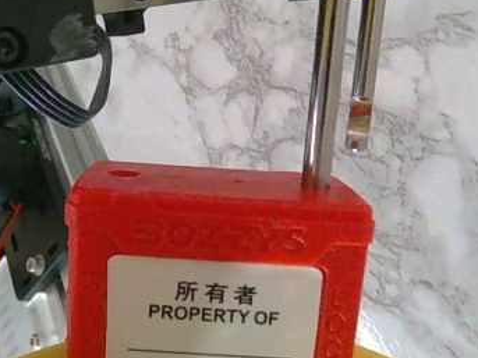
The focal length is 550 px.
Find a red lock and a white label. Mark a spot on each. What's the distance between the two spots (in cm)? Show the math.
Red lock: at (216, 279), depth ≈ 6.7 cm
White label: at (211, 340), depth ≈ 6.8 cm
Offset in the image plane ≈ 0.8 cm
Depth offset = 6.8 - 6.7 = 0.1 cm
Distance = sqrt(offset in the image plane^2 + depth offset^2) = sqrt(0.8^2 + 0.1^2) = 0.8 cm
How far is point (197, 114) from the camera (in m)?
0.304
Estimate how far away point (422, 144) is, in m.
0.213
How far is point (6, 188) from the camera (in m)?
0.388
